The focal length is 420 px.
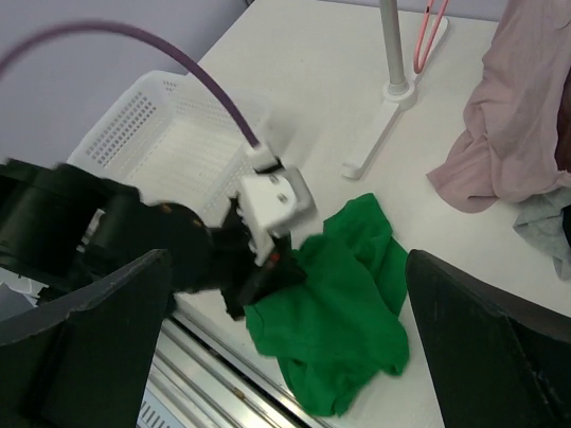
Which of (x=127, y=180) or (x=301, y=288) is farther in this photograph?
(x=127, y=180)

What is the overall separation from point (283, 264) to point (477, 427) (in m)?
0.274

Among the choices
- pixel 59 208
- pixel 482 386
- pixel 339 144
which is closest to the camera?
pixel 482 386

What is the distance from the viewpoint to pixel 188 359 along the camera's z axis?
1.973 feet

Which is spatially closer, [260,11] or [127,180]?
[127,180]

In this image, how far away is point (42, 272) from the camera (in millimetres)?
262

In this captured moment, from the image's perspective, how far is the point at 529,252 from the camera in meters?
0.517

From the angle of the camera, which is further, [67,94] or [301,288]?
[67,94]

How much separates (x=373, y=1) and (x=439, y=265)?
2.898 ft

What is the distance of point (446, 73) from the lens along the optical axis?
70.5 centimetres

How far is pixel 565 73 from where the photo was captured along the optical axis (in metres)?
0.338

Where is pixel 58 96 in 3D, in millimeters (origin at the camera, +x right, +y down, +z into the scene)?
(-447, -231, 813)

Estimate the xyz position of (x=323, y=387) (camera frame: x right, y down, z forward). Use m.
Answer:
(0.044, 0.197, 0.476)

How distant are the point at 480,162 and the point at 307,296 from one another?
0.315m

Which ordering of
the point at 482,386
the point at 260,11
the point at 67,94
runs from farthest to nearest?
the point at 260,11 → the point at 67,94 → the point at 482,386

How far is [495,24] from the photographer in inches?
28.45

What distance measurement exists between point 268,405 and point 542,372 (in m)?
0.517

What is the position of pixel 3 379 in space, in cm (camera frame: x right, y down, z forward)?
(-4.3, 2.5, 6.4)

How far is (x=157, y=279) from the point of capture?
0.438 feet

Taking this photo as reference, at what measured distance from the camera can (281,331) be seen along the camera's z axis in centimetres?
45.0

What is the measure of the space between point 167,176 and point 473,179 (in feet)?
1.779

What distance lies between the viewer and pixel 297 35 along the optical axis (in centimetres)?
89.9

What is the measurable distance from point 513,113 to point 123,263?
44.8cm
